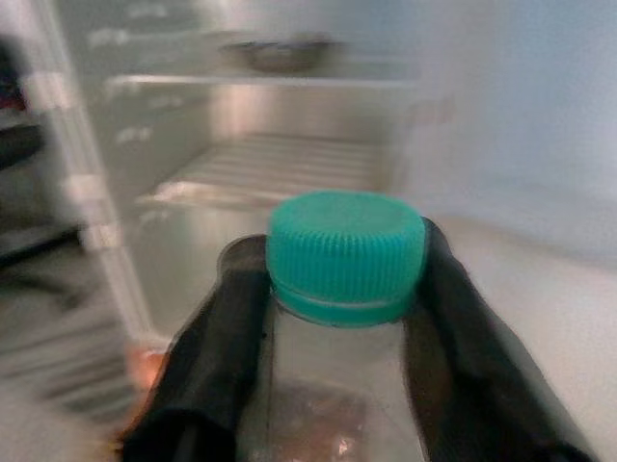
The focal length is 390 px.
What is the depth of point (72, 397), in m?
0.825
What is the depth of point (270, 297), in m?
0.070
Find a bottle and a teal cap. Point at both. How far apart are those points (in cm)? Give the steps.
Bottle: at (342, 288), depth: about 6.7 cm
Teal cap: at (346, 251), depth: about 6.5 cm
Gap in the image plane: about 0.6 cm
Depth gap = 6.7 - 6.5 = 0.2 cm
Straight-line distance = sqrt(gap in the image plane^2 + depth gap^2) = sqrt(0.6^2 + 0.2^2) = 0.6 cm
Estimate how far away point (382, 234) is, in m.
0.067
